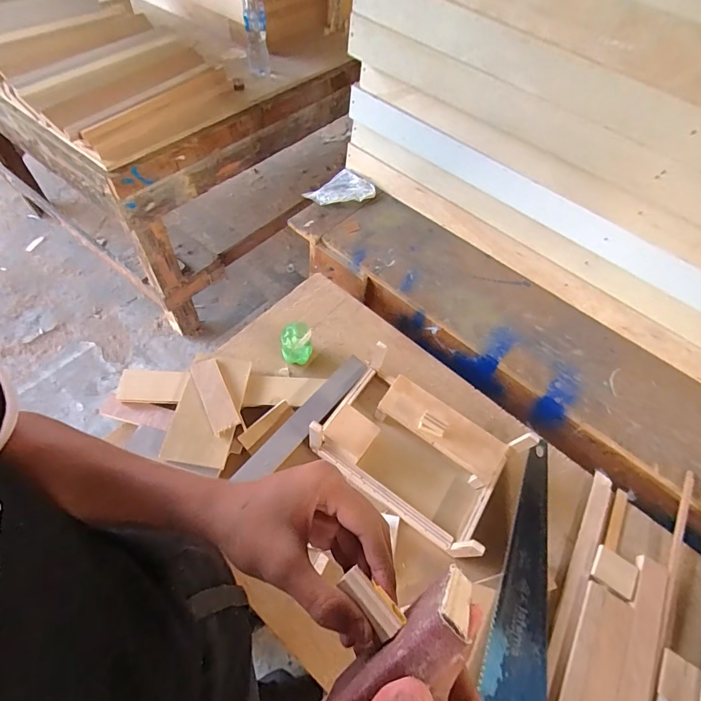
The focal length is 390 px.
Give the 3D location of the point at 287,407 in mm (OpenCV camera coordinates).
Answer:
(-110, 100, 690)

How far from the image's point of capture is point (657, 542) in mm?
650

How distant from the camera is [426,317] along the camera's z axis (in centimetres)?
86.0

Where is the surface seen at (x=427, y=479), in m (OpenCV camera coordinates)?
(0.130, 0.217, 0.667)

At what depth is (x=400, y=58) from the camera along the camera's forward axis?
2.463ft

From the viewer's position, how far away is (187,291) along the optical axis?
142.8cm

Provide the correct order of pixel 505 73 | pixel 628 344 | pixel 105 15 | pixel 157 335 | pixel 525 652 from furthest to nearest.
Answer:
pixel 157 335 > pixel 105 15 > pixel 628 344 > pixel 505 73 > pixel 525 652

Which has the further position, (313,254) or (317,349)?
(313,254)

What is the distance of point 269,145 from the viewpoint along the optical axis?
1.34 metres

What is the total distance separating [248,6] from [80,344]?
133.0 centimetres

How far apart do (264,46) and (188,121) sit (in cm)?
34.9

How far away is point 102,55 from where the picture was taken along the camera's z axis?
1059mm

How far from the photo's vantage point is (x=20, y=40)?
3.757 feet

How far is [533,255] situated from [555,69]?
1.149ft

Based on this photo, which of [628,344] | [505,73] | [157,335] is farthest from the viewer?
[157,335]

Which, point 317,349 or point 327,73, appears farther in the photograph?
point 327,73

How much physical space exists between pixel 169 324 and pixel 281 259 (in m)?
0.57

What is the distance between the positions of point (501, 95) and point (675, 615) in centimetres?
87.9

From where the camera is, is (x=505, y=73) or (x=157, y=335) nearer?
(x=505, y=73)

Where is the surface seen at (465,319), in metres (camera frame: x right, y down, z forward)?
(0.245, -0.065, 0.837)

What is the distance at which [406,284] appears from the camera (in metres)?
0.87

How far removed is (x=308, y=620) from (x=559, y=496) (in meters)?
0.46

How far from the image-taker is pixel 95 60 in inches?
40.91
